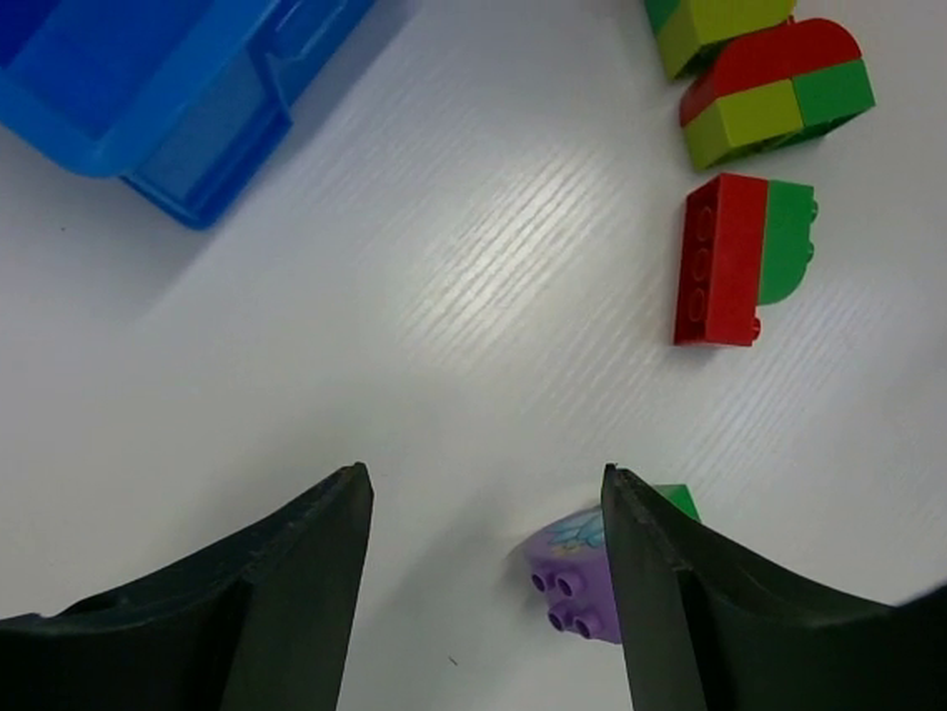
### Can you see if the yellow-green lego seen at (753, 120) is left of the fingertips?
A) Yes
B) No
B

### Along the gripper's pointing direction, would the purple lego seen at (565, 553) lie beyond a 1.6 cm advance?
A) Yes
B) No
A

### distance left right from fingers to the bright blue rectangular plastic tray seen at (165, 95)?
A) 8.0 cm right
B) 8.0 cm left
B

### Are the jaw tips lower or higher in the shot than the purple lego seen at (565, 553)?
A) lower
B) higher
B

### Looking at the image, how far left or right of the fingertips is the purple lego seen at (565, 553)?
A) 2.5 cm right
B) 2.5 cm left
A

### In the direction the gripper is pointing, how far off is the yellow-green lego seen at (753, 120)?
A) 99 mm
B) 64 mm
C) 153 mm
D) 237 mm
C

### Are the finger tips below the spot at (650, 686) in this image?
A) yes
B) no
B

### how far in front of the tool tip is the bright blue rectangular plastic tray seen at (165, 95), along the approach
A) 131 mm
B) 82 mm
B

